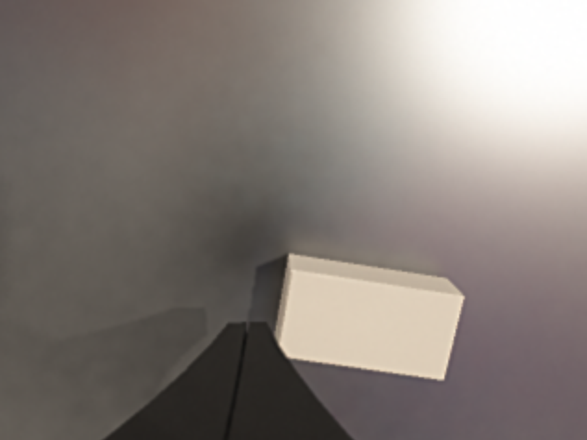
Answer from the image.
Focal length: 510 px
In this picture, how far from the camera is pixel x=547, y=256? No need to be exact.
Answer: 154 mm
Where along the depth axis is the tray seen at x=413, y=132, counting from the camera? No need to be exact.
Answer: 144 mm
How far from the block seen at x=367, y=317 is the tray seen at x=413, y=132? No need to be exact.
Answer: 53 mm
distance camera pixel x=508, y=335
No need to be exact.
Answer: 159 mm
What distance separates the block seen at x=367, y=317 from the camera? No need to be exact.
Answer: 139 mm
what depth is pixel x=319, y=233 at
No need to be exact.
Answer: 150 mm
